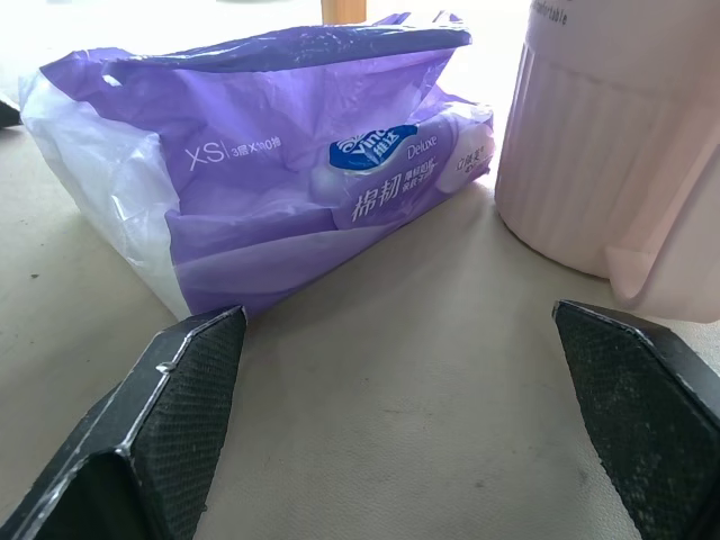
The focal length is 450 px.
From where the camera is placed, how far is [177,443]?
0.213ft

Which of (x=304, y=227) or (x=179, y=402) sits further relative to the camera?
(x=304, y=227)

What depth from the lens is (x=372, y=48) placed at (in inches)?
4.87

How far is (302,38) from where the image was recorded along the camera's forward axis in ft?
0.41

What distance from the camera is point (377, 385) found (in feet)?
0.34

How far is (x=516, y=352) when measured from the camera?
0.11 meters

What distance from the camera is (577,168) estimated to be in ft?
0.37

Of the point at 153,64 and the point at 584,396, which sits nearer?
the point at 584,396

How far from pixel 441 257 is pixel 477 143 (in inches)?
1.72

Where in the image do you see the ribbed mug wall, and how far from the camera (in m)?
(595, 158), 0.108 m

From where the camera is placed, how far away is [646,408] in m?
0.07

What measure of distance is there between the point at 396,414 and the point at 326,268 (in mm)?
42

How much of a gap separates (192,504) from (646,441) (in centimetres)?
7.0

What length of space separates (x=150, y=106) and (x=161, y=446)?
9.1 centimetres

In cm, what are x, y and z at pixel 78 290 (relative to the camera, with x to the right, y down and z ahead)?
(-7.8, 0.6, 12.5)

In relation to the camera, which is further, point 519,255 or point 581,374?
point 519,255

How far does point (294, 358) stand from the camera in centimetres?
10.9

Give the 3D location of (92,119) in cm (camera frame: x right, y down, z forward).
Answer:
(-6.3, -3.6, 10.6)
